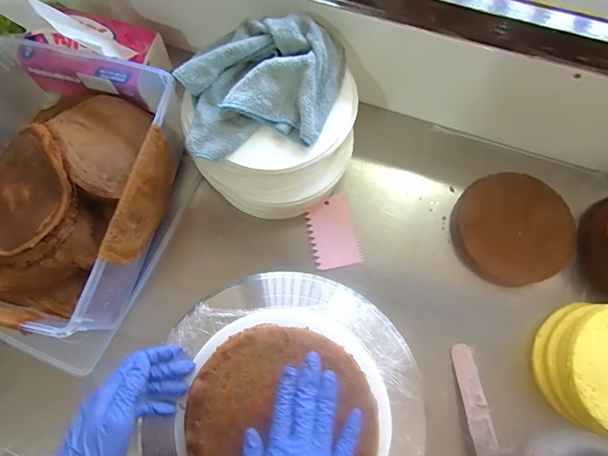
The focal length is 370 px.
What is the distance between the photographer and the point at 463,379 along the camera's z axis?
507 millimetres

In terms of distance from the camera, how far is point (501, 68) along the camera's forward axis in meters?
0.636

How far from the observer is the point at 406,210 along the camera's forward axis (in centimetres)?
58.4

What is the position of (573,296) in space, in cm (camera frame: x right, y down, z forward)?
(38.8, 10.0, 54.3)

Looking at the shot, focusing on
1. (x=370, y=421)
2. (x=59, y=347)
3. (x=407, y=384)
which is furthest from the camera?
(x=59, y=347)

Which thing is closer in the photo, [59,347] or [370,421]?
[370,421]

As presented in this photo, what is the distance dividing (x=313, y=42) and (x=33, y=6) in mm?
376

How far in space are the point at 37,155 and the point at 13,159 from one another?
0.051m

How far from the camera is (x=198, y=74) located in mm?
471

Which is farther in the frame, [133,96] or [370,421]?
[133,96]

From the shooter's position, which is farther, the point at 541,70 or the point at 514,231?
the point at 541,70

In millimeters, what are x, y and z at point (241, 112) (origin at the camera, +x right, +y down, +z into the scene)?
(-77, -142, 459)

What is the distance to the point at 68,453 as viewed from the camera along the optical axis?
0.276 m

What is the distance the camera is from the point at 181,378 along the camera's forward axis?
1.227 feet

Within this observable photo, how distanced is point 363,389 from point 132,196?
0.346 meters

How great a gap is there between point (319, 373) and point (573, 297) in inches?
16.99

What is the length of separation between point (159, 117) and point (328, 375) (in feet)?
1.230

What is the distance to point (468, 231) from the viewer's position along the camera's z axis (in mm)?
551

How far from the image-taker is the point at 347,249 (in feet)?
1.851

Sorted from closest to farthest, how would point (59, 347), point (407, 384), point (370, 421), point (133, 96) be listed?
point (370, 421)
point (407, 384)
point (59, 347)
point (133, 96)

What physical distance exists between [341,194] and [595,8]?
0.359 metres

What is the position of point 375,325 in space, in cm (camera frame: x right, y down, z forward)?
(7.8, 10.8, 40.8)

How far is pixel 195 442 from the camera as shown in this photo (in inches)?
13.26
